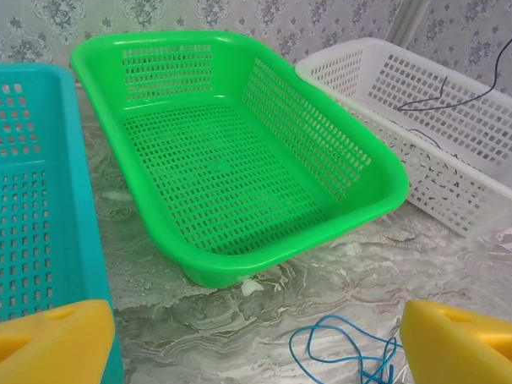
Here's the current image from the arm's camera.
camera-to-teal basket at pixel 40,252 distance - 0.303 meters
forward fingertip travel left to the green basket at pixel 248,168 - 0.339 meters
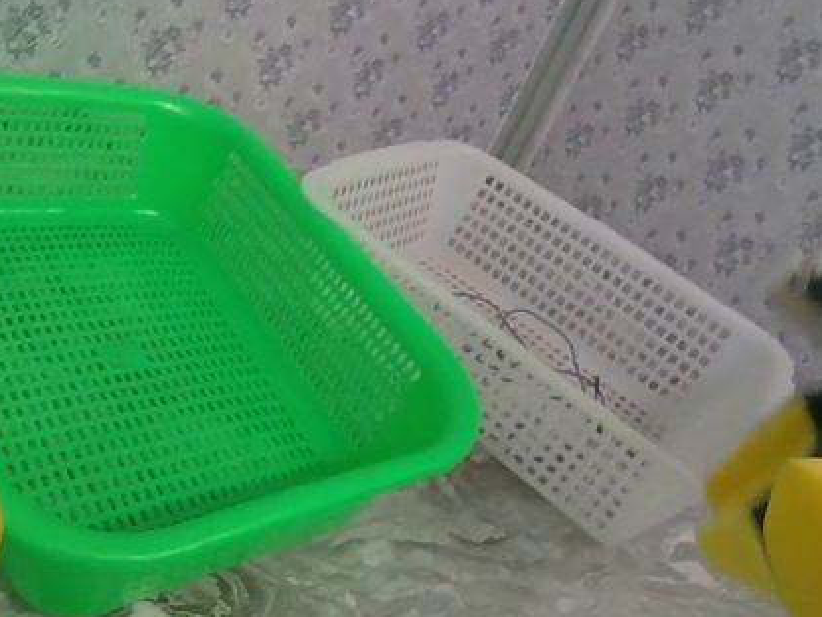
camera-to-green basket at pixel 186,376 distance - 0.484 meters
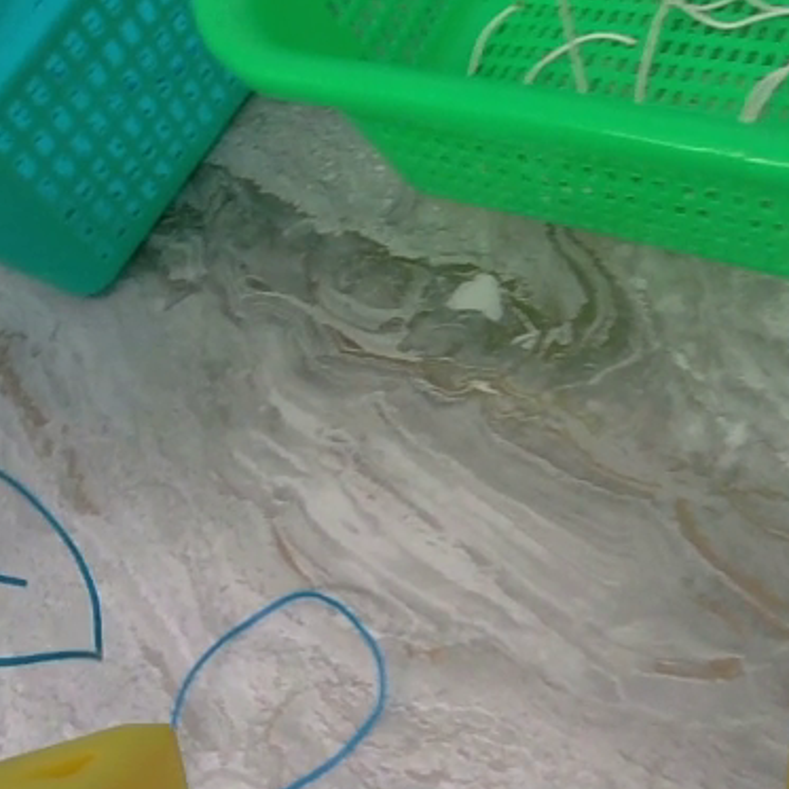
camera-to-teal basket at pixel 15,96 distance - 0.258 meters
